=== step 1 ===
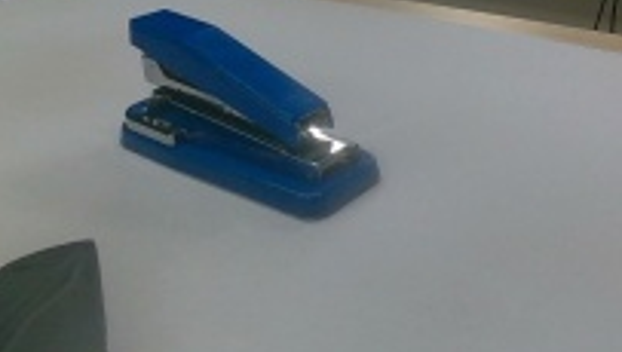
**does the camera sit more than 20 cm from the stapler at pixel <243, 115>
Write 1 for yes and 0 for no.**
1

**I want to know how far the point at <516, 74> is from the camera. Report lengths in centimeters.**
39.4 cm.

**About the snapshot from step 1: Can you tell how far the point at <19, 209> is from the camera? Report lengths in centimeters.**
29.4 cm.

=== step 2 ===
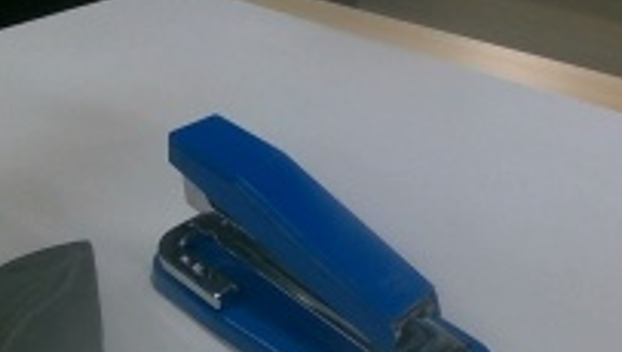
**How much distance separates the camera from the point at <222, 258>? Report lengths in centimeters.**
24.6 cm.

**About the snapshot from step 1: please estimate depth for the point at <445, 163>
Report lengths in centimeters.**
30.7 cm.

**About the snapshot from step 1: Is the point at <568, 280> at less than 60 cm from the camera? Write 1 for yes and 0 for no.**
1

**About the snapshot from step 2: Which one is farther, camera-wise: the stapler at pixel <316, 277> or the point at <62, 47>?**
The point at <62, 47>.

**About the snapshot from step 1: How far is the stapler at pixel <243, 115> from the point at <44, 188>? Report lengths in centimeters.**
9.8 cm.

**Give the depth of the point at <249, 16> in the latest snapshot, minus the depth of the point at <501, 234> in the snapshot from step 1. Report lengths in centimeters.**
27.7 cm.

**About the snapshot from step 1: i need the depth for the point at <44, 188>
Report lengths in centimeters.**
30.9 cm.

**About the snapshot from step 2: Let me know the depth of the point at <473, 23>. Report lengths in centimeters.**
158.3 cm.

